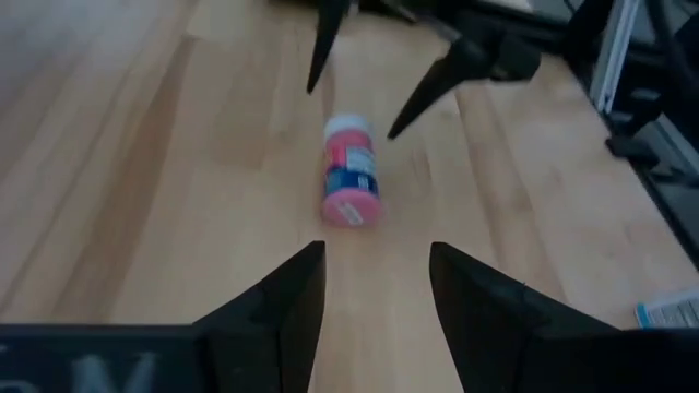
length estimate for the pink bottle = 0.084 metres
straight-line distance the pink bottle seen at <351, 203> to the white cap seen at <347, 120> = 0.070 metres
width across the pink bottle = 0.033 metres
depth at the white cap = 0.266 metres
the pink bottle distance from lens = 0.233 metres
